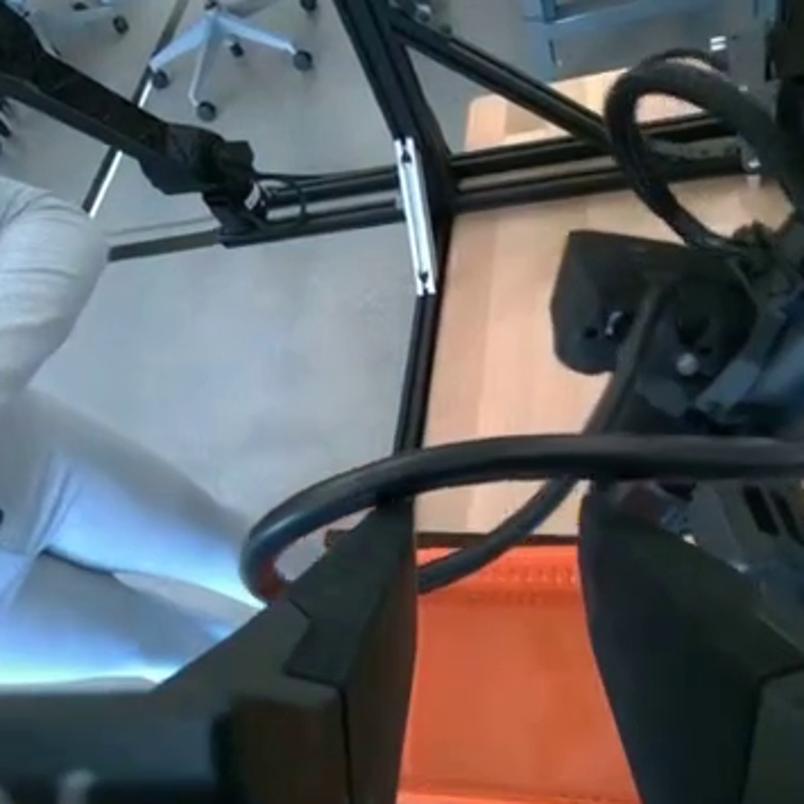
- How should I move — left/right, up/down — so the gripper aims at the orange basket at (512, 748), in centimetres? Count left and up as positive.
= [-3.0, -22.8]
- Estimate how much forward motion is left before the fingertips draw level with the orange basket. Answer in centimetres.
= 18.5
